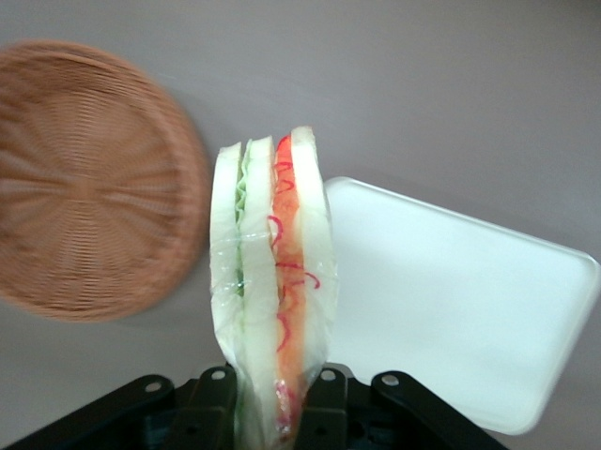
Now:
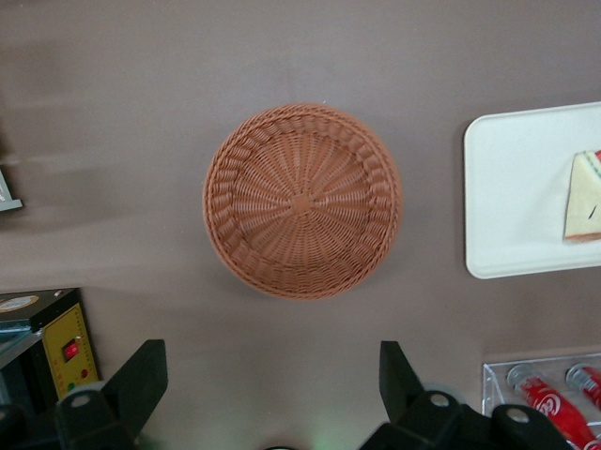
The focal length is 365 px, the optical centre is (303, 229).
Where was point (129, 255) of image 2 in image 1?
out of view
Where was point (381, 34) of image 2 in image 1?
[263, 24]
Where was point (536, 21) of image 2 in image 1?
[447, 96]
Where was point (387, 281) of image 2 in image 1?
[165, 332]
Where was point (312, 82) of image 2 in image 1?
[155, 42]
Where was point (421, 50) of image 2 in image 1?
[304, 66]
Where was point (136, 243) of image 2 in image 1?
out of view
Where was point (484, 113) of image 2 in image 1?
[353, 176]
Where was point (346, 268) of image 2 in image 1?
[105, 295]
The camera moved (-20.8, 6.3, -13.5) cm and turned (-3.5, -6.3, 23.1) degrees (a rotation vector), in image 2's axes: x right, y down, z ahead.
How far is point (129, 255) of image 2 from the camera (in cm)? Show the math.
Match in image 1: out of view, so can't triangulate
Estimated depth ≈ 60.7 cm
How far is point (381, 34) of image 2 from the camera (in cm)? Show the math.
Match in image 1: (263, 24)
Lens distortion: small
Corrected for the turn = (263, 24) rotated by (3.5, 6.3, -23.1) degrees = (219, 23)
Shift in x = 219 - 381 = -162 px
Pixels from centre = 219 - 303 = -84 px
Depth = (focal length · move right - pixels from centre · move ahead) / shift = (365 · (-20.8) - (-84) · (-13.5)) / (-162) = (-7592 - 1134) / (-162) = -8726 / (-162) = 53.9 cm
